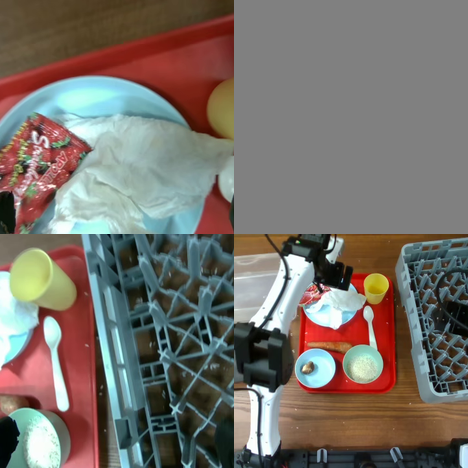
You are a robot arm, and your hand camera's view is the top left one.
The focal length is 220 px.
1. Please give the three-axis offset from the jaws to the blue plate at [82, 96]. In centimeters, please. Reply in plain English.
The gripper-frame move from the fingertips to the blue plate at [82, 96] is 3.5 centimeters left, 1.0 centimeters up and 10.9 centimeters forward.
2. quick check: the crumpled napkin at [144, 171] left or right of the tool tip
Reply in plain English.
In the photo, the crumpled napkin at [144, 171] is found to the right of the gripper.
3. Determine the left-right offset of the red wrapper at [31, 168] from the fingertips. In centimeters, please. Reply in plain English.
The lateral shift required before the jaws line up with the red wrapper at [31, 168] is 7.2 centimeters left.
